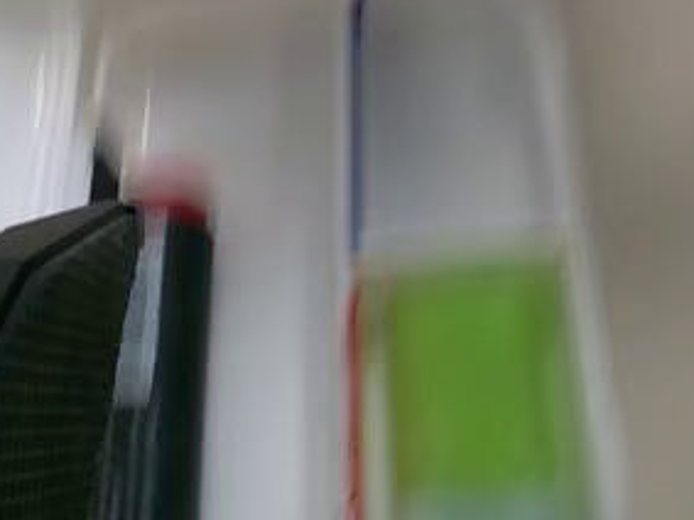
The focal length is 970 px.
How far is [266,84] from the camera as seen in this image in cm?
20.1

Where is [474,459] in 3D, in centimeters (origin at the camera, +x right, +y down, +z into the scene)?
(2.1, 3.3, 16.2)

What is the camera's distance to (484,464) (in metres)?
0.162

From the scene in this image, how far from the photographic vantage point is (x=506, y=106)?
0.186 m

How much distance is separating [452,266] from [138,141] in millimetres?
66

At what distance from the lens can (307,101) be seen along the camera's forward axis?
19.7cm

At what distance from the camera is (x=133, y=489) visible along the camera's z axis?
0.160 m

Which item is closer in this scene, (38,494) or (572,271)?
(38,494)

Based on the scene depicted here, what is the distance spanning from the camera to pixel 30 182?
0.568 feet

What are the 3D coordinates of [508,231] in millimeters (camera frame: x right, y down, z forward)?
(30, -5, 176)

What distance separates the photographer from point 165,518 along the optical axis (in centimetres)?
16.0

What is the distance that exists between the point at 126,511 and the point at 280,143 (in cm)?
7.5

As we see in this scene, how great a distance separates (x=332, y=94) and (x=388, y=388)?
0.063 metres

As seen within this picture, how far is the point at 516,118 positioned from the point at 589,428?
6.1 centimetres

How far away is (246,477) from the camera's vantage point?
0.170 m

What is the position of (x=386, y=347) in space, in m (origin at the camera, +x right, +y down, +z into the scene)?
(0.007, 0.015, 0.173)

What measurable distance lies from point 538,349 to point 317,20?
0.285 ft

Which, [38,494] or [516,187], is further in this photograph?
[516,187]

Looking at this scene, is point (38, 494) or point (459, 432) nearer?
point (38, 494)

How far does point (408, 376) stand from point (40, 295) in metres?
0.102

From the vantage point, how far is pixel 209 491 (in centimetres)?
17.1
